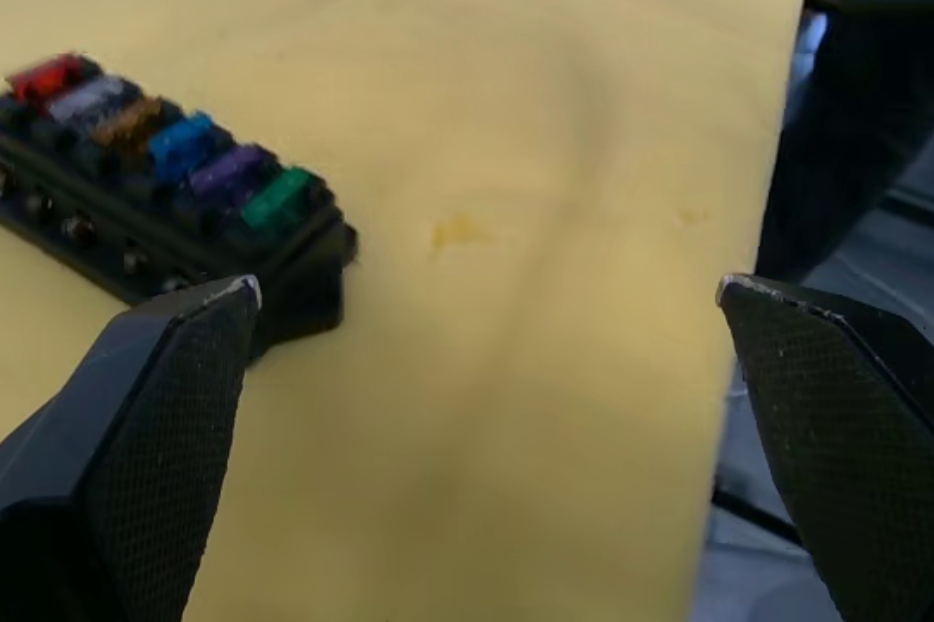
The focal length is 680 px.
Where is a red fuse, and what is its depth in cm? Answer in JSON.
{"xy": [35, 83], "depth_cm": 18.0}
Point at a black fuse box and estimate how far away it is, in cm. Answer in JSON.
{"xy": [135, 190], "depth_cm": 16.3}
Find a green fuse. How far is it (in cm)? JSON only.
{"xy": [276, 204], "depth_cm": 16.0}
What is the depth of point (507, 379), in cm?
17.6
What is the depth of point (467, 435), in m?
0.162
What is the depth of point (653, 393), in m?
0.180
